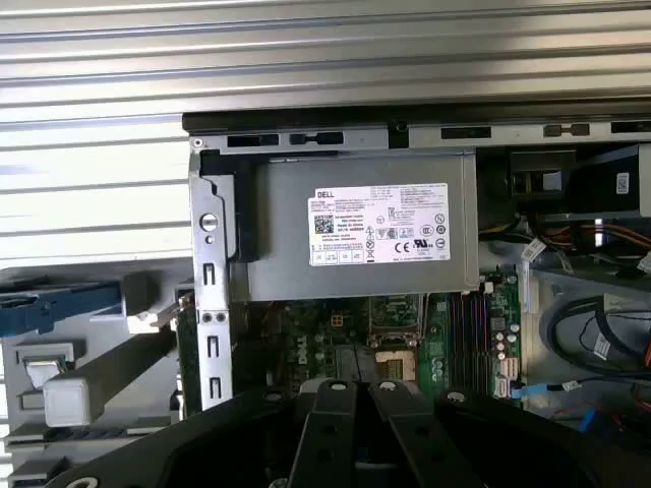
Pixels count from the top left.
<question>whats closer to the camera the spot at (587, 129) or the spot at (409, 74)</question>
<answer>spot at (587, 129)</answer>
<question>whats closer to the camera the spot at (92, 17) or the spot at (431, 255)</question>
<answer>spot at (431, 255)</answer>
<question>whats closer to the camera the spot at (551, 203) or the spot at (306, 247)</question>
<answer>spot at (306, 247)</answer>
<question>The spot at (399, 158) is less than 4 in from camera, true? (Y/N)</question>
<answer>N.</answer>
